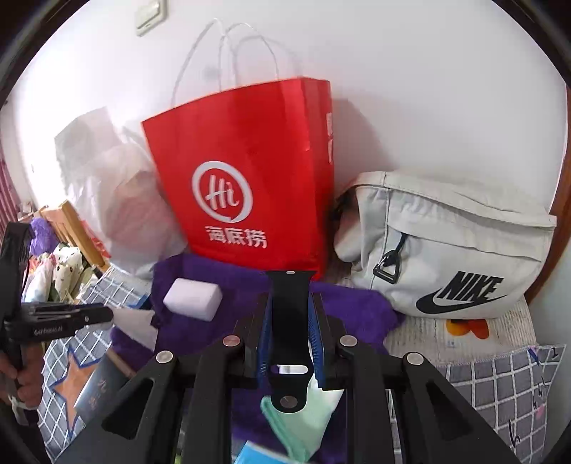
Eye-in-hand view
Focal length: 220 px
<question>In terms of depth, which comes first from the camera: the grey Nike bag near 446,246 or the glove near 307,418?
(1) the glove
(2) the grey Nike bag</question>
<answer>1</answer>
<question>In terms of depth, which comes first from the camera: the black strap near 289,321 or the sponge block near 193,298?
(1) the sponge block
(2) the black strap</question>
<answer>2</answer>
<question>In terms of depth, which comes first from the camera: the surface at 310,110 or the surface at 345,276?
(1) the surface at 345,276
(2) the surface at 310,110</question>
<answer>2</answer>
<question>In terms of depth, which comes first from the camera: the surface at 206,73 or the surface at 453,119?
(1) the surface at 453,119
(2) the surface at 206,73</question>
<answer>1</answer>
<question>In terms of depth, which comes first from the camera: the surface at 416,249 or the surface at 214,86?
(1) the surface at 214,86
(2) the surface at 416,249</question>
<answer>2</answer>
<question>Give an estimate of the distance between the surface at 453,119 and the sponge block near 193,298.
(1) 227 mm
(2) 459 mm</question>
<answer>2</answer>
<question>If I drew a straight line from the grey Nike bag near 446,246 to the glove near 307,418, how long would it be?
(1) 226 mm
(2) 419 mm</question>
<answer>1</answer>
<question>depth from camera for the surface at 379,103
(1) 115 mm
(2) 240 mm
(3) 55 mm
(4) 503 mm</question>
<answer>2</answer>
